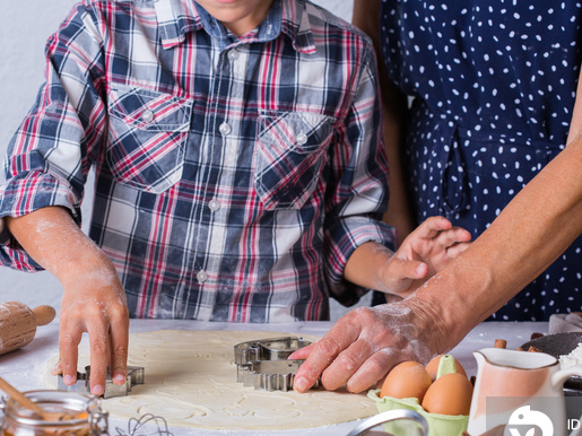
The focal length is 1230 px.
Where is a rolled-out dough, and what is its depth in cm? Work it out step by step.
Pixel: (216, 389)
Edges: (53, 357), (374, 413)
Size in the image = sqrt((374 - 53)^2 + (413 - 357)^2) = 326 px
True size: about 35.5 cm
Distance = focal length * true size / size in the image = 1230 * 35.5 / 326 = 133.9 cm
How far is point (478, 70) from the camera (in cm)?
180.0
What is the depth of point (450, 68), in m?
1.827
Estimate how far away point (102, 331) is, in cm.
132.0
